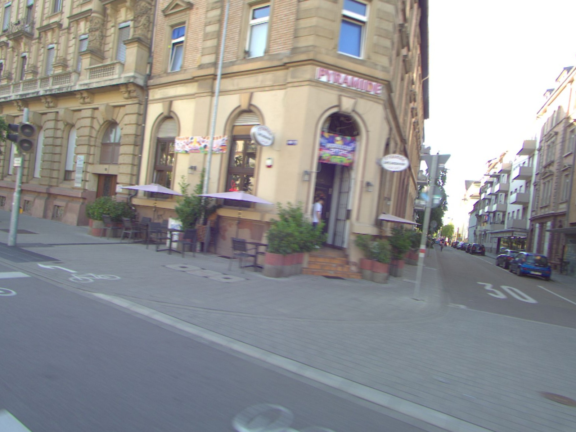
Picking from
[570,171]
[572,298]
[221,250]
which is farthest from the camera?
[570,171]

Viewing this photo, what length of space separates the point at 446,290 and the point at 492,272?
1227 cm

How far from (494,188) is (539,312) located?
55.0 m

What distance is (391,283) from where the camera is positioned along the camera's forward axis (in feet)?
36.9

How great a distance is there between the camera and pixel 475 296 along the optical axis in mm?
11738

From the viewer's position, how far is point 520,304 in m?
10.9

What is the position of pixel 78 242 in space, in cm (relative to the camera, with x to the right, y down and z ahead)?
(-707, 85, 1187)

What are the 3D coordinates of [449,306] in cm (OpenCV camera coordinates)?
(414, 225, 910)

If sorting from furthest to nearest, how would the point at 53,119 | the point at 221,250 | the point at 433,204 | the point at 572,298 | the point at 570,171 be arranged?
the point at 570,171
the point at 53,119
the point at 572,298
the point at 221,250
the point at 433,204

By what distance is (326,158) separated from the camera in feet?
37.4

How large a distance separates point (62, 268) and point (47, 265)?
43 cm

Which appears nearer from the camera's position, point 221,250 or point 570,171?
point 221,250

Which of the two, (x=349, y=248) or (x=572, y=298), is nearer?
(x=349, y=248)

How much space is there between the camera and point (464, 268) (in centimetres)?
2222

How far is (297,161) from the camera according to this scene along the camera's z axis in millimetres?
10945

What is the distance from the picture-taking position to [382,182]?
15060mm

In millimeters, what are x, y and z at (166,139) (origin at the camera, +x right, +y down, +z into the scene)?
(-4969, -3010, 14572)

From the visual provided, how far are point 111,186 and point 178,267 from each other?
9.89 m

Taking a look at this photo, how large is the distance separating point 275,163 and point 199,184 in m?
3.30

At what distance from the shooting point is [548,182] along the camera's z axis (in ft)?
104

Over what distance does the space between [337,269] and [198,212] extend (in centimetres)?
501

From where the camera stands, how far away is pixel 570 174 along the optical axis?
2726 cm

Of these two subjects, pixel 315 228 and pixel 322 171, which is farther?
pixel 322 171
